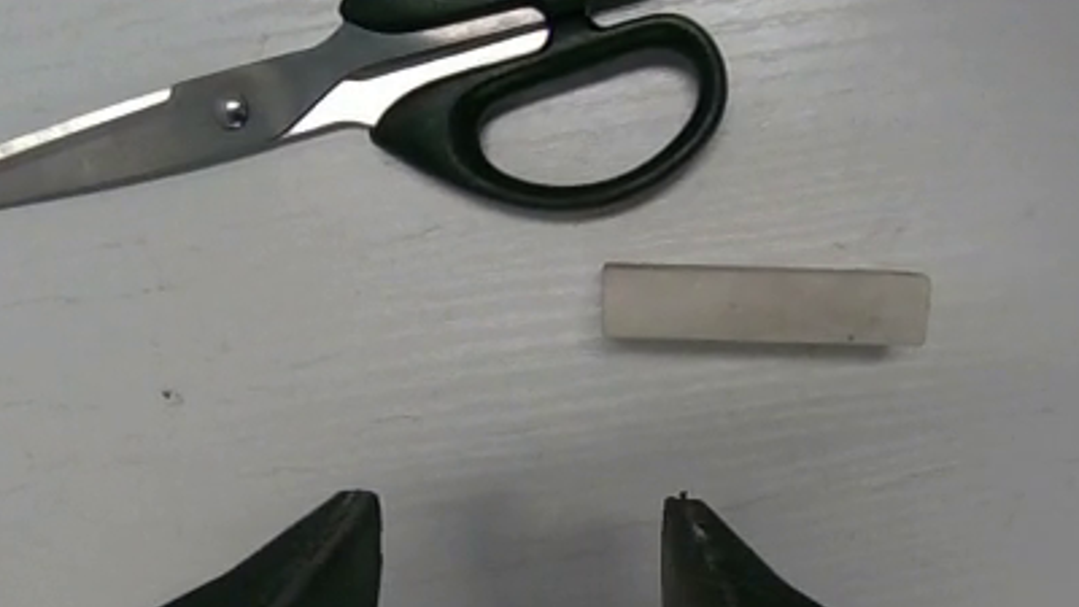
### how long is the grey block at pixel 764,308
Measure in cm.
5.4 centimetres.

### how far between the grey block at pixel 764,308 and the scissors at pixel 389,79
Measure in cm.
7.6 centimetres.

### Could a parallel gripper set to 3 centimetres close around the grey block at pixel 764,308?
Yes.

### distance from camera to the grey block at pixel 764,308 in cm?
17.6 centimetres.

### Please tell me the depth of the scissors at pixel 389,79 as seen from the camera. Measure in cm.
18.5 centimetres.

